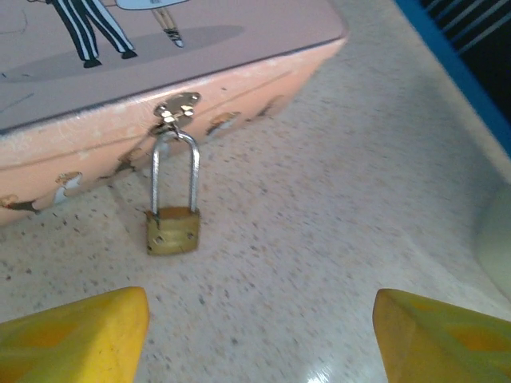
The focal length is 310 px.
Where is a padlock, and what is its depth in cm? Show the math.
Position in the image: (172, 225)
Opposite edges: (151, 192), (196, 192)
Span in the image = 196 - 151 = 45 px
True span ~ 2.4 cm
Depth = focal length * true span / span in the image = 310 * 2.4 / 45 = 16.5 cm
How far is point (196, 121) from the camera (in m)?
0.172
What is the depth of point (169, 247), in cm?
17.8
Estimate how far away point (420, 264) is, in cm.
26.5
